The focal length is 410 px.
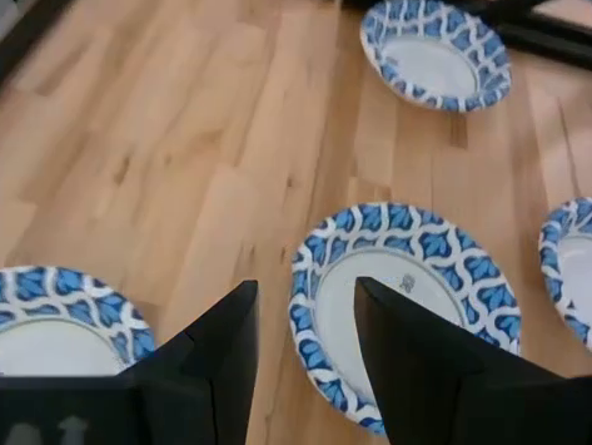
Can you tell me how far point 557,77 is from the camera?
1.913 ft

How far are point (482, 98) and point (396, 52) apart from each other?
0.131 metres

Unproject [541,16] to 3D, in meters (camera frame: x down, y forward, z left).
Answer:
(-0.298, 0.612, -0.355)

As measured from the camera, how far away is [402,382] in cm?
7.8

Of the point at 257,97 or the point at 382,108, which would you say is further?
the point at 382,108

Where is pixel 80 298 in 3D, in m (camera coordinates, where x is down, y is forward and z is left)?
(0.053, 0.271, 0.150)

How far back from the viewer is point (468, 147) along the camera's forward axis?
477 mm

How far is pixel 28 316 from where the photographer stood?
27.8cm

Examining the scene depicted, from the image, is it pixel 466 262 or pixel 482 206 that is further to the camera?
pixel 482 206

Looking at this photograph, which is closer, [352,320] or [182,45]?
[352,320]

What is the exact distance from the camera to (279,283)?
347 millimetres

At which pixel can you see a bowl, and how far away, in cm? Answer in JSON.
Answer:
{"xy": [437, 293], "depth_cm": 36.3}

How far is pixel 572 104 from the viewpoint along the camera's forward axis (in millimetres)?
559

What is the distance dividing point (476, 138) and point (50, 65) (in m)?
0.479

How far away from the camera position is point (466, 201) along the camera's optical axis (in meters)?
0.437

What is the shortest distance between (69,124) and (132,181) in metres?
0.090

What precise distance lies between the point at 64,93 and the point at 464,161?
43.3cm

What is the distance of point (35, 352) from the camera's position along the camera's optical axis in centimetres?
27.8
